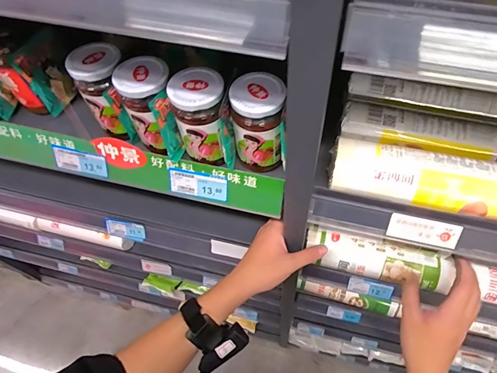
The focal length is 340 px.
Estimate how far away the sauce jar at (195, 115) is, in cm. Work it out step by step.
Opposite edges: (195, 67), (194, 160)
Real span ≈ 10.9 cm
Apparent span = √((195 − 194)² + (160 − 67)²) = 93 px
Depth = focal length × real span / apparent span = 340 × 10.9 / 93 = 39.8 cm
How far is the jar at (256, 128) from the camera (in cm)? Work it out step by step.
Opposite edges: (256, 71), (256, 171)
Real span ≈ 11.4 cm
Apparent span = 171 − 71 = 100 px
Depth = focal length × real span / apparent span = 340 × 11.4 / 100 = 38.8 cm
